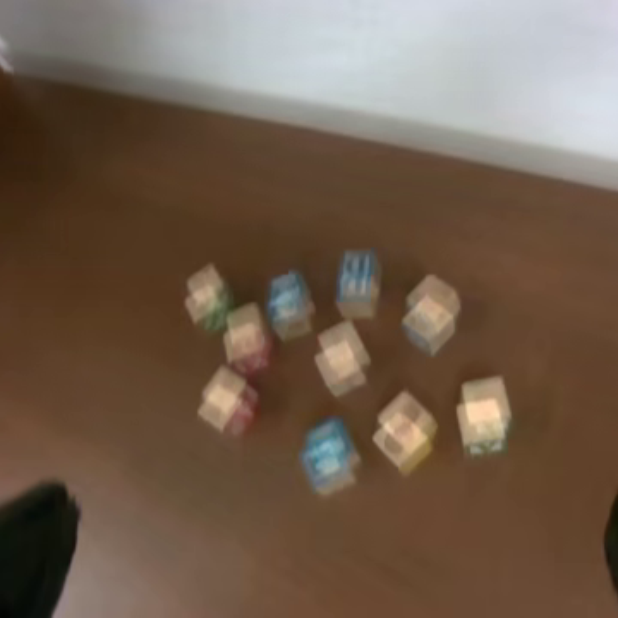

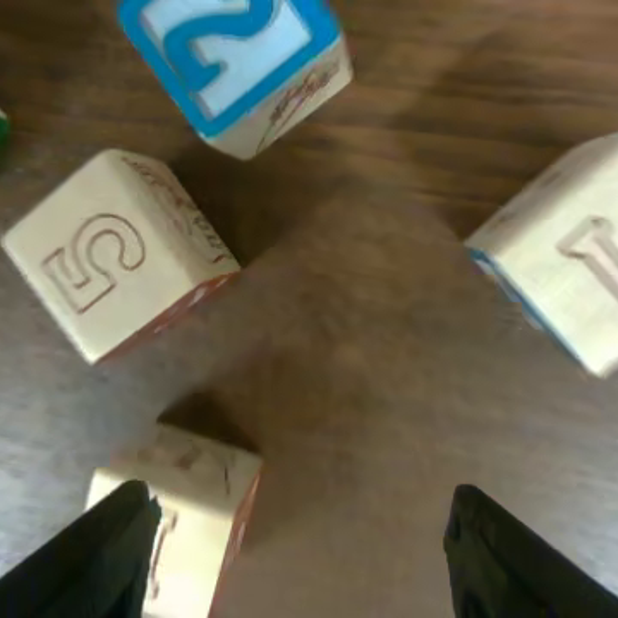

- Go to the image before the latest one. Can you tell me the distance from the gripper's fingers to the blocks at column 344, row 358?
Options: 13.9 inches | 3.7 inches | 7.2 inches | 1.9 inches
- 13.9 inches
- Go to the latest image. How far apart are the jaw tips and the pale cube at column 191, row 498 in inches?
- 1.1 inches
